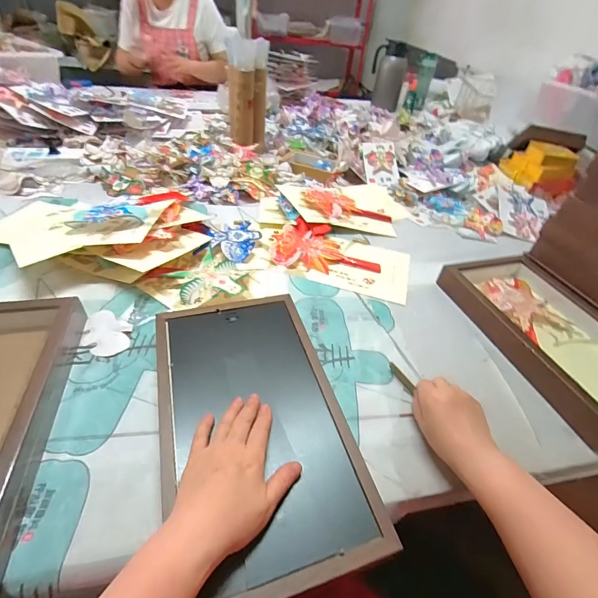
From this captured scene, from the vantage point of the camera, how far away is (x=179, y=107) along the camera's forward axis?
3.972 ft

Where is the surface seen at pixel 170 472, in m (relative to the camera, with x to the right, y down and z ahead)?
(-0.127, 0.172, 0.336)

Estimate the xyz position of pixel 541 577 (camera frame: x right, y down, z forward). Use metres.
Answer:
(0.213, 0.245, 0.298)

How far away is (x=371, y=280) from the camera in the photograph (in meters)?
0.664

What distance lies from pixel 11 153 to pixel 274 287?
833 millimetres

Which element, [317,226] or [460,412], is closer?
[460,412]

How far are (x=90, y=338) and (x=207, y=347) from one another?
192mm

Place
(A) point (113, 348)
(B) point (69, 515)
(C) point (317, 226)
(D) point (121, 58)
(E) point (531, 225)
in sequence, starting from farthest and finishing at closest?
1. (D) point (121, 58)
2. (E) point (531, 225)
3. (C) point (317, 226)
4. (A) point (113, 348)
5. (B) point (69, 515)

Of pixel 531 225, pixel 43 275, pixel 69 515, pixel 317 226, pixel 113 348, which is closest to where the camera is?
pixel 69 515

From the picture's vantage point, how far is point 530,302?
62.8 centimetres

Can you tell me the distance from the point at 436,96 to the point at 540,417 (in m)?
1.985

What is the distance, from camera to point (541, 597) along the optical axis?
0.297 metres

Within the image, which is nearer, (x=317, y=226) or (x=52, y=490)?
(x=52, y=490)

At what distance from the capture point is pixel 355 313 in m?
0.590

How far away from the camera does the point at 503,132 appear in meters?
1.470

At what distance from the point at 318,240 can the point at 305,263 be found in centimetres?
9.7

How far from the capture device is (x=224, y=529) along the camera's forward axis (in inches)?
10.73

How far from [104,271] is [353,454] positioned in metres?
0.517

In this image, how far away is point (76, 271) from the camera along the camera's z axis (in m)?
0.602

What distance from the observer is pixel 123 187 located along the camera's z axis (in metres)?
0.839

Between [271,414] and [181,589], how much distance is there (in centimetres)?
17.2

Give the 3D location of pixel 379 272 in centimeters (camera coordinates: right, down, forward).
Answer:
(16.3, -5.4, 69.0)

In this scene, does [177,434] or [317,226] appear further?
[317,226]
